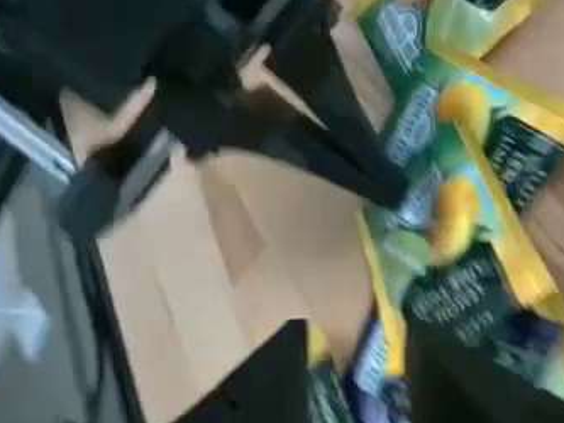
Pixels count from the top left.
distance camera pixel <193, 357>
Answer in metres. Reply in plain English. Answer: From the lens, pixel <193, 357> is about 0.281 m away.
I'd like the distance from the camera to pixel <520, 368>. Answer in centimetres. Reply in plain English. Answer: The depth of pixel <520, 368> is 15.7 cm.
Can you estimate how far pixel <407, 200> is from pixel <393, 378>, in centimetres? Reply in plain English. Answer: The segment joining pixel <393, 378> and pixel <407, 200> has a length of 6.6 cm.
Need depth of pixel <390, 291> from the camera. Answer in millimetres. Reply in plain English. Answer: The distance between the lens and pixel <390, 291> is 200 mm.
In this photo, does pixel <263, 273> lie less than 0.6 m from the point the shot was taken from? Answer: Yes.
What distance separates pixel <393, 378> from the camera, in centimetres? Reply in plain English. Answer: Pixel <393, 378> sits 18.7 cm from the camera.
